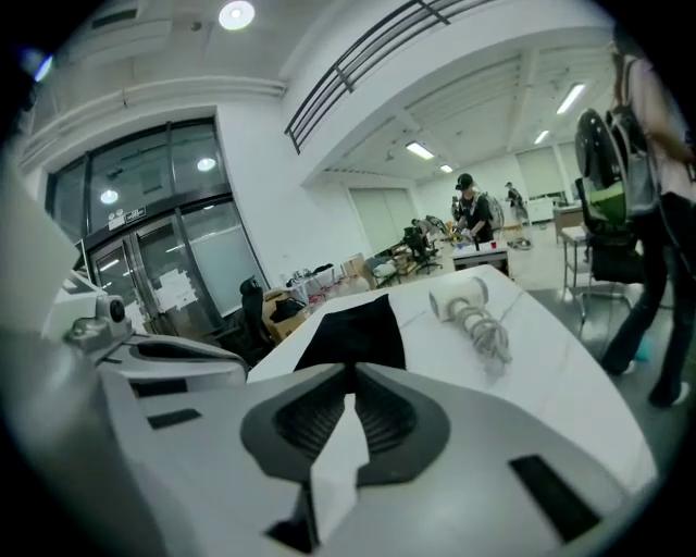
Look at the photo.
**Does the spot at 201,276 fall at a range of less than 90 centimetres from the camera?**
no

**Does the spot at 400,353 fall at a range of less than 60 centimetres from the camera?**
yes

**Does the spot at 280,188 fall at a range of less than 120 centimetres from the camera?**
no

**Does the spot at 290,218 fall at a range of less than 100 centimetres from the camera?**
no

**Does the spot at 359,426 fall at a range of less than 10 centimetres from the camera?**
no

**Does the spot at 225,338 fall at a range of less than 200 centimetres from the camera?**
yes

